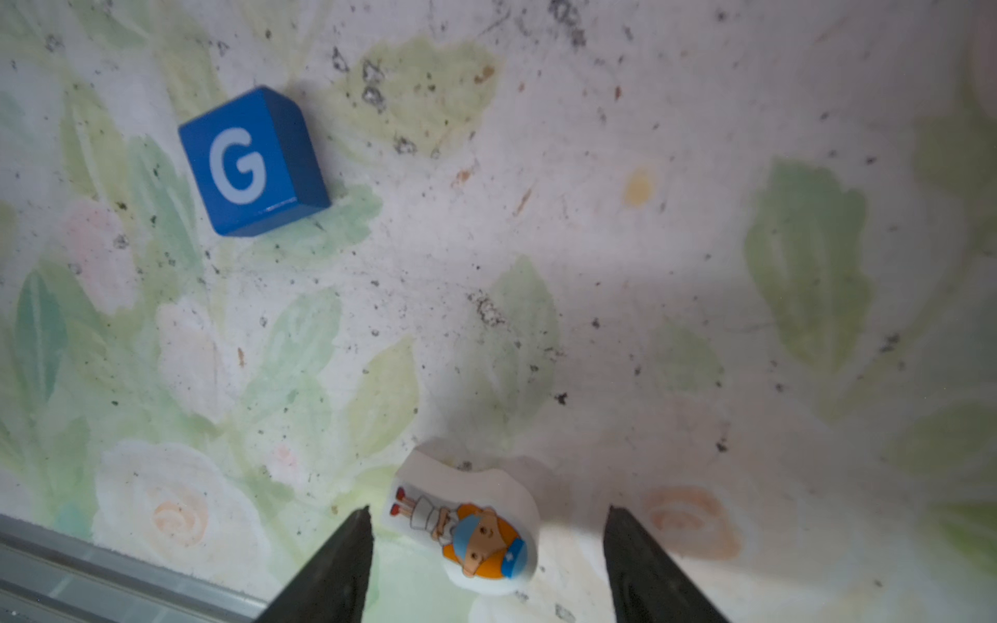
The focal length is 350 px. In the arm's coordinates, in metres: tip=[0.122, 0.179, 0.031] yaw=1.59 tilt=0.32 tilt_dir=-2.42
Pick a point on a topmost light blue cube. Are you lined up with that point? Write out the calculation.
Topmost light blue cube: pixel (247, 144)
Where the gripper would land: (492, 504)
Error right in the image ≈ -0.067 m
Error up in the image ≈ 0.094 m
Image right, in the arm's axes = (cos(yaw), sin(yaw)) = (cos(1.59), sin(1.59)) = (-0.019, 1.000)
Image up, in the arm's axes = (-sin(yaw), cos(yaw)) = (-1.000, -0.019)
Move = error right × image right + error up × image up = -0.067 × (-0.019, 1.000) + 0.094 × (-1.000, -0.019) = (-0.093, -0.069) m
Target = tip + move = (0.122, 0.179) + (-0.093, -0.069) = (0.029, 0.110) m
Length of the move = √((-0.093)² + (-0.069)²) = 0.116 m
Lined up (within 0.02 m)? 0.116 ≥ 0.02, so no
